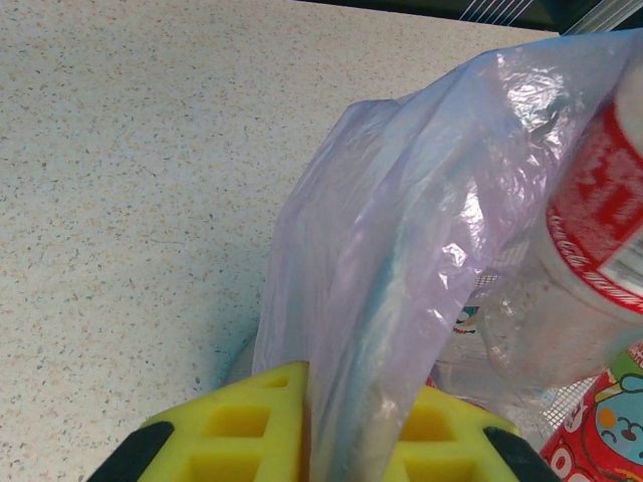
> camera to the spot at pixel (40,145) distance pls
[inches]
12.6 inches
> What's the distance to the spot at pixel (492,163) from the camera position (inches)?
2.8 inches
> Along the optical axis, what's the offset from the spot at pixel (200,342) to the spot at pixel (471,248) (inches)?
-10.1 inches
